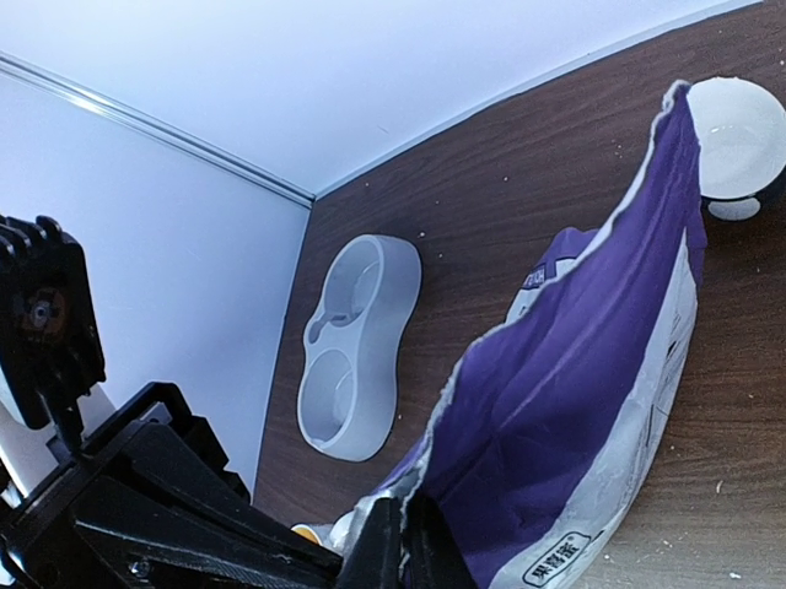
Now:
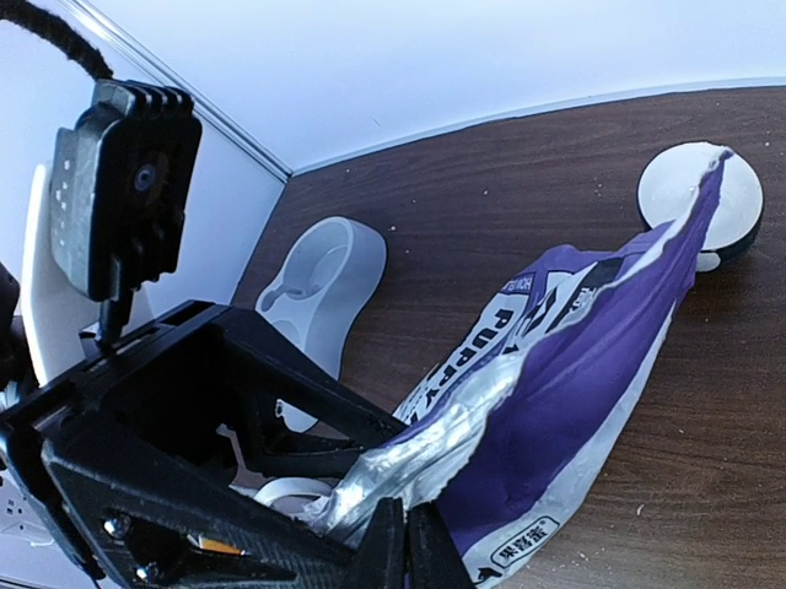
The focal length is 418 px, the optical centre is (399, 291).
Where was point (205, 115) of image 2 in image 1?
[213, 161]
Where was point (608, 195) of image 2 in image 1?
[629, 156]
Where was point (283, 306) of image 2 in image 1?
[328, 335]
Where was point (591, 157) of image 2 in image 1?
[604, 118]
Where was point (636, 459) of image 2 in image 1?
[708, 434]
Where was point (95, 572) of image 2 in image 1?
out of view
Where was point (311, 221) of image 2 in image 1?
[341, 243]
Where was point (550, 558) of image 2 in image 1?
[634, 550]
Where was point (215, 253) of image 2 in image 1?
[256, 293]
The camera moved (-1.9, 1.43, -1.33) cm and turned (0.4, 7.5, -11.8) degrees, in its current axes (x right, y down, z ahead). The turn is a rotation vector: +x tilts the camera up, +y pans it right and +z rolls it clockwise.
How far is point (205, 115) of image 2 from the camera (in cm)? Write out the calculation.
Same point in image 1: (213, 161)
Lens distortion: too large to triangulate
Estimated depth ≈ 73.8 cm
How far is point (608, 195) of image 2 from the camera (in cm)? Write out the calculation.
Same point in image 1: (629, 156)
Lens distortion: too large to triangulate
Estimated depth ≈ 39.1 cm
